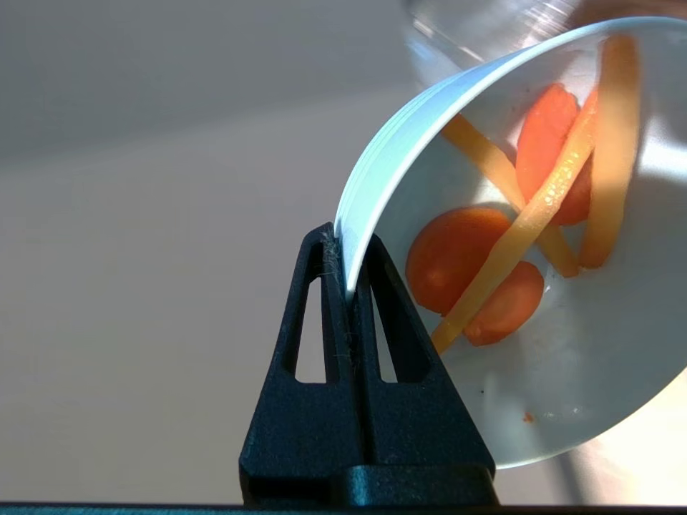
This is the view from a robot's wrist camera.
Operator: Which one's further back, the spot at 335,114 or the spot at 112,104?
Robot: The spot at 335,114
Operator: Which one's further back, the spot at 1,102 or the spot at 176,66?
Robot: The spot at 176,66
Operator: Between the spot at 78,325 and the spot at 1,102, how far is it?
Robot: Approx. 12.1 centimeters
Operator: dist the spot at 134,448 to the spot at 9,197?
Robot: Approx. 14.4 centimeters
